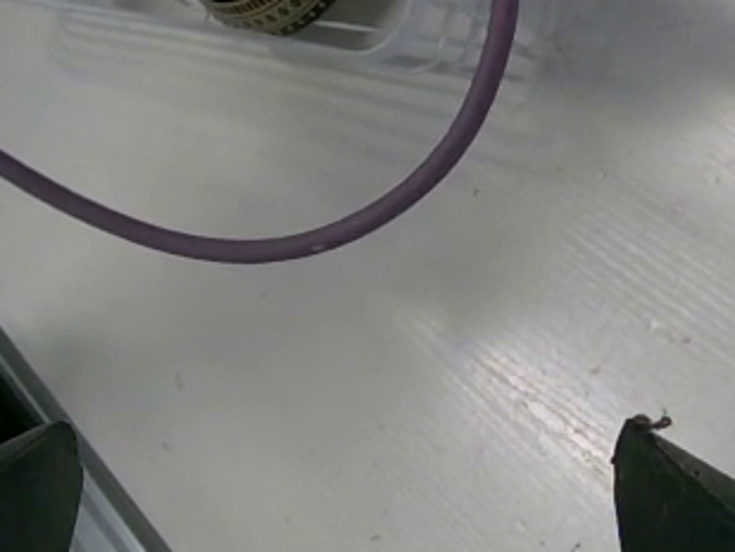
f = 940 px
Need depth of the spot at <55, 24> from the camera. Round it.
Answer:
26 inches
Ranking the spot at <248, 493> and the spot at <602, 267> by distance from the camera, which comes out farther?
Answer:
the spot at <248, 493>
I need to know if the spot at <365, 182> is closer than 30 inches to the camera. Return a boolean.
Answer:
true
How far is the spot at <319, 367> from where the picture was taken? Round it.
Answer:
20 inches
